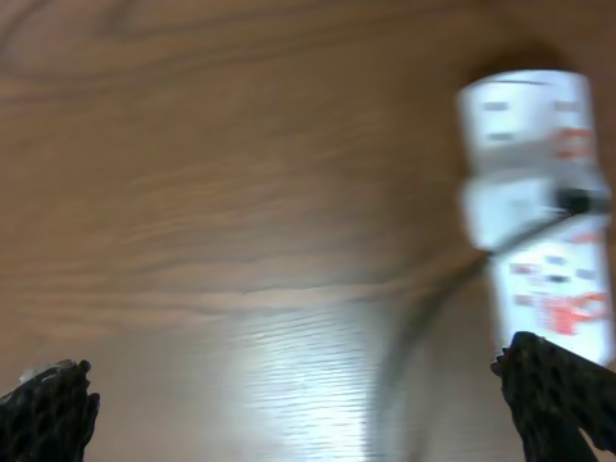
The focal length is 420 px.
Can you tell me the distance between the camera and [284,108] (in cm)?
30.9

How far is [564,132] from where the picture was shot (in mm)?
268

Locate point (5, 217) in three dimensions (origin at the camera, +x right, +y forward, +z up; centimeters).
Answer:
(-26.9, 35.0, 1.2)

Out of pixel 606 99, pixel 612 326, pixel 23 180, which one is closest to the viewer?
pixel 606 99

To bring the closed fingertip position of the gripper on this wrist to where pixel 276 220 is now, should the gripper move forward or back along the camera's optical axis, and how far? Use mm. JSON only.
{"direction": "forward", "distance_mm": 230}

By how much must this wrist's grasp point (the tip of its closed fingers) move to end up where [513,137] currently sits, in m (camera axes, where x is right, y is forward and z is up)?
(0.135, 0.173, 0.093)

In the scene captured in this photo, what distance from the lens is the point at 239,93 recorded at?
1.016ft

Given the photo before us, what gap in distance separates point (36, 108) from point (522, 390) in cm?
38.5

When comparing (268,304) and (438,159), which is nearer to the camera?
(438,159)

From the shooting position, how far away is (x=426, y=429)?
13.46 inches

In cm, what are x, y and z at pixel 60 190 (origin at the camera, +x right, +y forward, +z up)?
(-21.1, 33.9, 3.5)

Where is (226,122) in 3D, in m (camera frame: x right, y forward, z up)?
(-0.063, 0.315, 0.083)

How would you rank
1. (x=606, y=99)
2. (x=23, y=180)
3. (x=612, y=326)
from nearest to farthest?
(x=606, y=99) → (x=612, y=326) → (x=23, y=180)

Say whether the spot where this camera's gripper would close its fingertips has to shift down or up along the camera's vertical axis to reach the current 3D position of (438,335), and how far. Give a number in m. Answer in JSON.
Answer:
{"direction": "down", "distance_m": 0.046}

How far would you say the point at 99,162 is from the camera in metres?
0.331

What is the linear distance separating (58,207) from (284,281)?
8.06 inches

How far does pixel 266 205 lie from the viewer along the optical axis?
0.323 meters

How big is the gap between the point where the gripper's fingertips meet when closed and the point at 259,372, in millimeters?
271

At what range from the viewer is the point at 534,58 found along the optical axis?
0.941ft

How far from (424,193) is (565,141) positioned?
91mm

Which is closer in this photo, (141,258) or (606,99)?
(606,99)

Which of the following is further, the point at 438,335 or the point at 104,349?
the point at 104,349

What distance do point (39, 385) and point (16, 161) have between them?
1.119 ft

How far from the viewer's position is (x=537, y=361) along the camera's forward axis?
8.3 cm

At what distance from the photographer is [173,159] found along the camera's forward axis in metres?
0.324

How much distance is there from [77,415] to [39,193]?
0.320m
